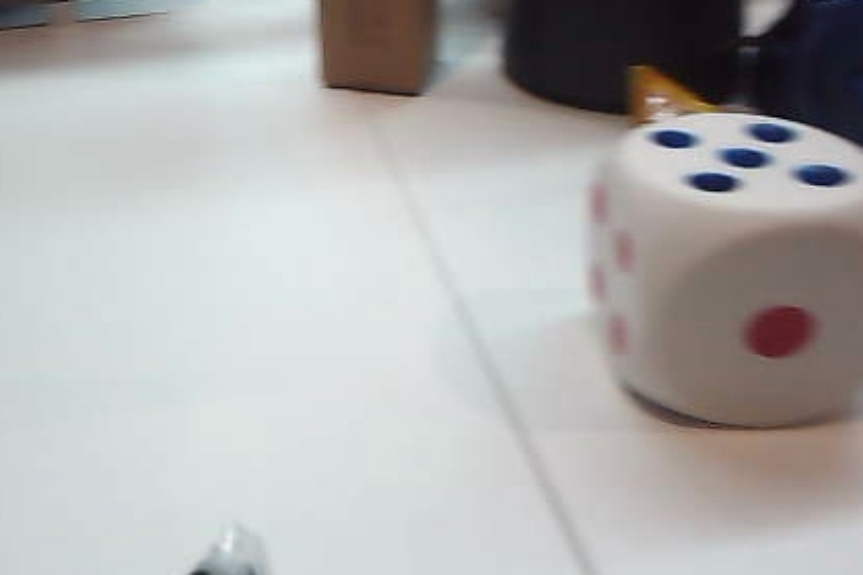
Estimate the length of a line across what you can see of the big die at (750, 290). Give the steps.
Physical span ≈ 10.9 cm
Edge pixels: (747, 427), (756, 114)
Span in the image = √((756 − 747)² + (427 − 114)²) = 313 px
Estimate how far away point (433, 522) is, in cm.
29.0
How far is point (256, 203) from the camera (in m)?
0.47
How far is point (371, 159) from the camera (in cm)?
51.0
